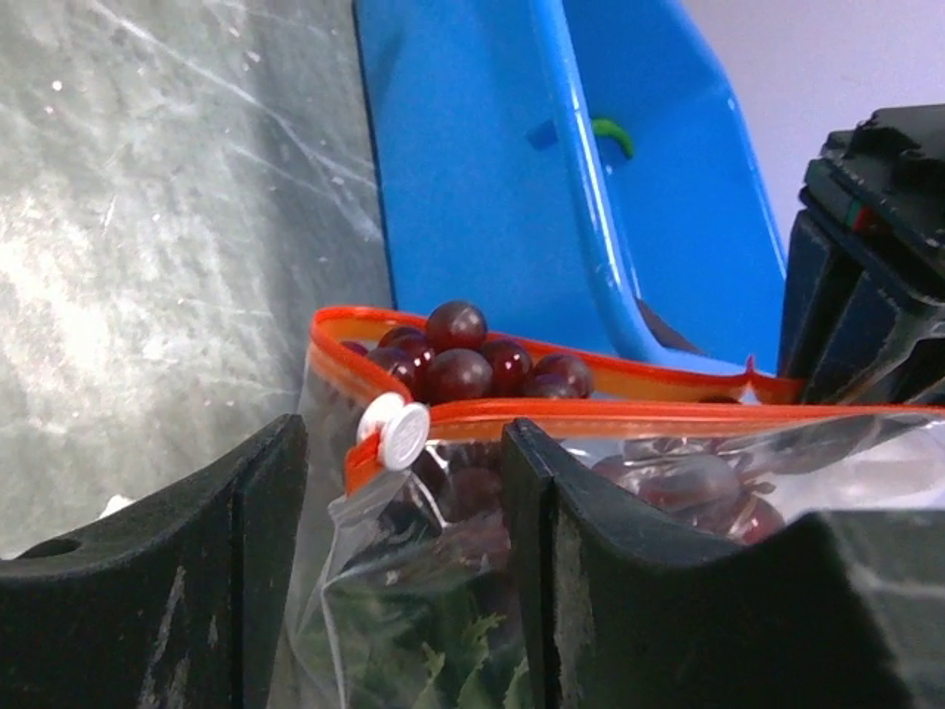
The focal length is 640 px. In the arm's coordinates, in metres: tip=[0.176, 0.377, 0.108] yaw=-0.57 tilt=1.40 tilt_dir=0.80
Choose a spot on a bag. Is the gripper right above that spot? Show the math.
Bag: at (403, 638)
Going straight down, the gripper lands at: (401, 432)
Offset right in the picture ≈ 0.015 m
Offset up in the picture ≈ -0.044 m
Picture right, in the arm's axes = (cos(yaw), sin(yaw)) = (cos(-0.57), sin(-0.57)) = (0.842, -0.540)
Picture up, in the arm's axes = (-sin(yaw), cos(yaw)) = (0.540, 0.842)
Move = offset right × picture right + offset up × picture up = 0.015 × (0.842, -0.540) + (-0.044) × (0.540, 0.842) = (-0.011, -0.045) m
New position = tip + move = (0.176, 0.377) + (-0.011, -0.045) = (0.165, 0.332) m
Length of the move = √((-0.011)² + (-0.045)²) = 0.046 m
Lined up (within 0.02 m)? 0.046 ≥ 0.02, so no
